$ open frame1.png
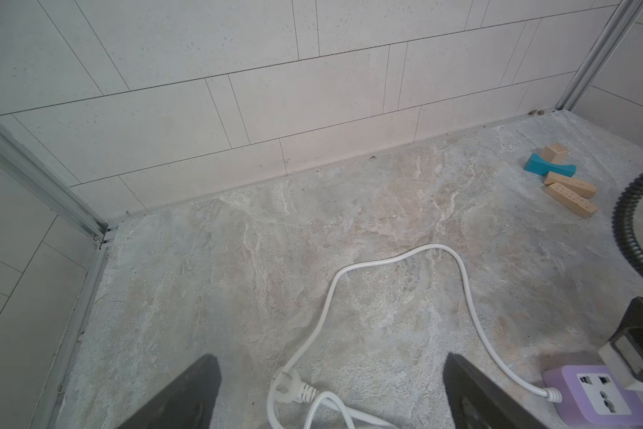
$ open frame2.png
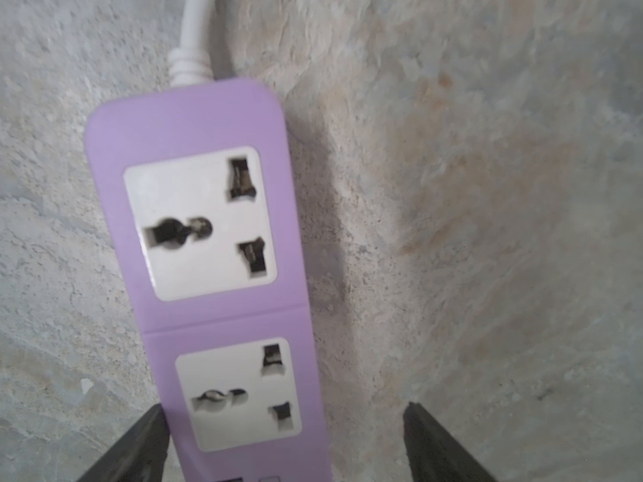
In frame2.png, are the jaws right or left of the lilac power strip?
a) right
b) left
a
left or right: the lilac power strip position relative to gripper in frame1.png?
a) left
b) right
b
